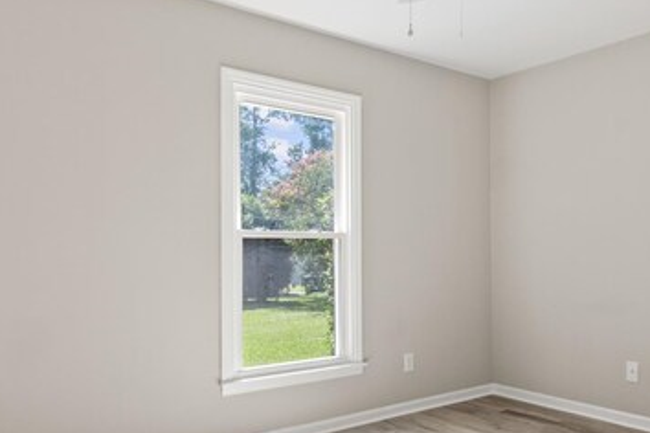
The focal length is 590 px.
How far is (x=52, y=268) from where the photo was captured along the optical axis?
3.01 metres

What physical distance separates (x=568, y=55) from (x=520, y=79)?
1.55ft

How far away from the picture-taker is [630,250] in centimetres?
367

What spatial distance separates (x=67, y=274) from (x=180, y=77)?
3.90 ft

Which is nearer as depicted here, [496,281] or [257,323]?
[257,323]

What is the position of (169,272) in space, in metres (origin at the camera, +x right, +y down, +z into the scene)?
(-0.81, 0.31, 3.32)

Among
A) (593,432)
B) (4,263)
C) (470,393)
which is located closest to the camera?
(4,263)

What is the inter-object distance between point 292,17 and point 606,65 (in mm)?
2097

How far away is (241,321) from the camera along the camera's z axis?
3.54 metres

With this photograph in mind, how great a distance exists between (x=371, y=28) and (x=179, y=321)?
6.95 feet

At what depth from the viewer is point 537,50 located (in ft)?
13.3

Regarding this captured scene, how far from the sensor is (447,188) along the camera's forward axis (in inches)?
177

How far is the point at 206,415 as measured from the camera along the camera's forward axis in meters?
3.37

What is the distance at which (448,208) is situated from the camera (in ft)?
14.7

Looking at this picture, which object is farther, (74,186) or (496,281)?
(496,281)

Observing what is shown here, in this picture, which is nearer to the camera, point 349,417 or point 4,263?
point 4,263

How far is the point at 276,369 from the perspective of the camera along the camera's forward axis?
3640 millimetres

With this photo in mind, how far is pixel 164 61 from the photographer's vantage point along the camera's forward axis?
3.39m

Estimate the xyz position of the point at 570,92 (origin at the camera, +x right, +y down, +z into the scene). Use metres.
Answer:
(1.76, -0.89, 4.12)

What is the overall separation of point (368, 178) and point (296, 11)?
1.14 meters

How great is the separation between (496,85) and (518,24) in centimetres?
114

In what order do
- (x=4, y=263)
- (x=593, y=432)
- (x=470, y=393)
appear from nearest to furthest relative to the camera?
1. (x=4, y=263)
2. (x=593, y=432)
3. (x=470, y=393)

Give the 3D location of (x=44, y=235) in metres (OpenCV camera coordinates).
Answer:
(-1.29, 0.10, 3.01)
